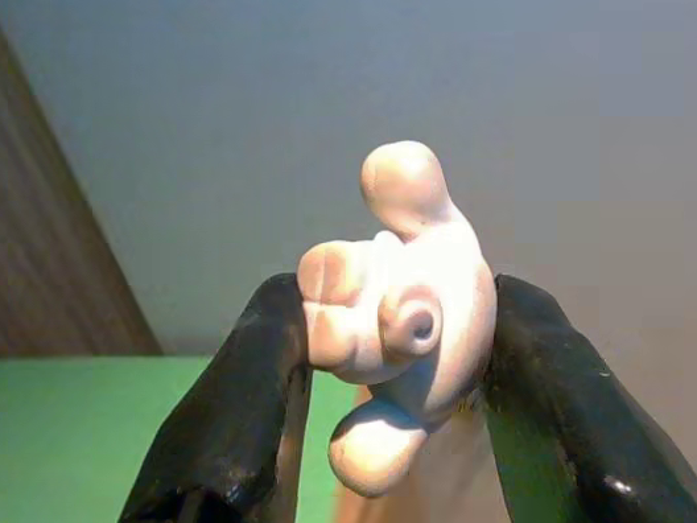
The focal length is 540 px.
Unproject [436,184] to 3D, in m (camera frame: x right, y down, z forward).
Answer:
(0.015, -0.013, 0.091)

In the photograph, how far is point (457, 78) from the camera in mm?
388

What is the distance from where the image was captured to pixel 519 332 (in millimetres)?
79

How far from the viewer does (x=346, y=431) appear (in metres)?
0.091

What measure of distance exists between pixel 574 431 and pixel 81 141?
524 millimetres

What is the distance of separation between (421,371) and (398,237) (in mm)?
24

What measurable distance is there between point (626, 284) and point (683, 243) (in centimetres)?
5.5

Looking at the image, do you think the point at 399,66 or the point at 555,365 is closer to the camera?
the point at 555,365

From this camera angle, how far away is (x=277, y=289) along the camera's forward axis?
0.091 m

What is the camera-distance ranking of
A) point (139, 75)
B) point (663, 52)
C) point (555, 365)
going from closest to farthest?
point (555, 365) < point (663, 52) < point (139, 75)

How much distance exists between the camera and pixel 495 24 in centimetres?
36.1

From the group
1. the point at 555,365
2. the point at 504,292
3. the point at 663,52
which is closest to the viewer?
the point at 555,365

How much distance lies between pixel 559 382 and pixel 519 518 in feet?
0.076

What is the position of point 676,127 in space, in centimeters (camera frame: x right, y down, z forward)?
(23.2, -9.5, 37.6)

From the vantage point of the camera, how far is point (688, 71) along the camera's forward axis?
0.354 meters

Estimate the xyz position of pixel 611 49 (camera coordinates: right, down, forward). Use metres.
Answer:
(0.176, -0.142, 0.355)

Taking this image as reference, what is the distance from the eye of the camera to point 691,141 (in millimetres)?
380

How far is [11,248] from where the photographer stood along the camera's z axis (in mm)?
805

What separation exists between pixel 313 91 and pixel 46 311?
67.2cm

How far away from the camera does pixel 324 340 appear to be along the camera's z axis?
0.085 m

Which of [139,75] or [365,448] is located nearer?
[365,448]

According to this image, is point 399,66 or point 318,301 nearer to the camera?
point 318,301
